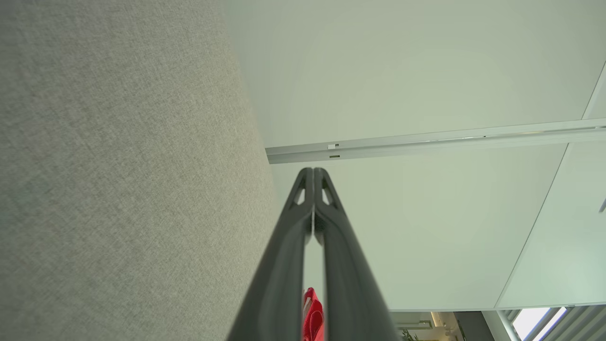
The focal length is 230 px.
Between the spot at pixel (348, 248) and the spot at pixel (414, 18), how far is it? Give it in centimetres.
64.5 centimeters
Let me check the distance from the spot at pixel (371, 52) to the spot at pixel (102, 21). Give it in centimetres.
57.9 centimeters
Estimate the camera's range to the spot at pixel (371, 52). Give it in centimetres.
59.1 centimeters
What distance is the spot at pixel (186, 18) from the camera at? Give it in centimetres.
22.5 centimeters
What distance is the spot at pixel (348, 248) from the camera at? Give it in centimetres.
6.5 centimeters
